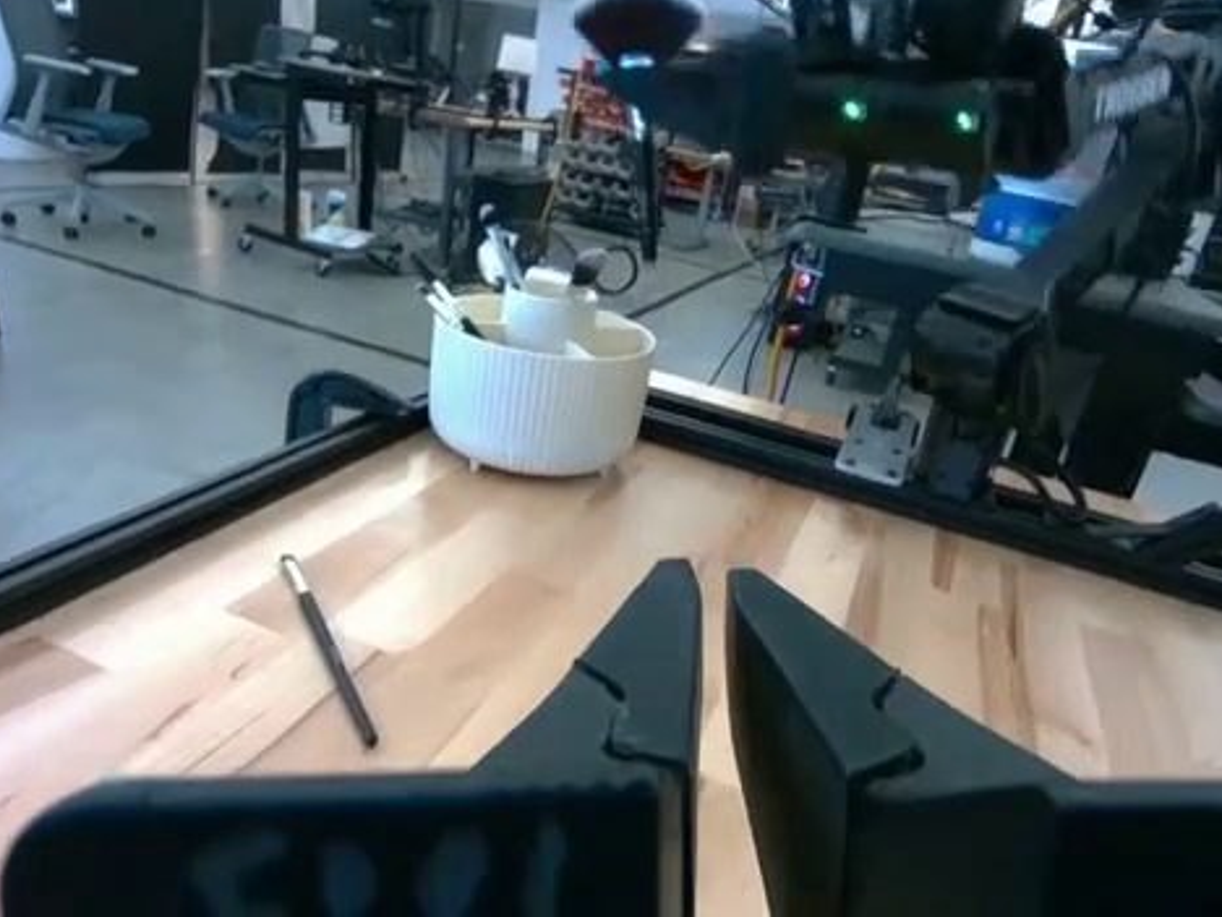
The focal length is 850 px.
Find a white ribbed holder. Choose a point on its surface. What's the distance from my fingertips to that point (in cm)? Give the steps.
Where the fingertips would meet: at (723, 602), depth ≈ 11.0 cm
White ribbed holder: at (536, 411), depth ≈ 52.6 cm
Forward = object depth − fingertip depth = 52.6 − 11.0 = 41.6 cm
Right of the fingertips ≈ -7.7 cm
Down from the fingertips ≈ -4.6 cm
Straight-line distance = √(forward² + right² + down²) = √(41.6² + (-7.7)² + (-4.6)²) = 42.6 cm
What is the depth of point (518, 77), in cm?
478.1
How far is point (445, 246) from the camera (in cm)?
448.9
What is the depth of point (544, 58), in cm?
477.2
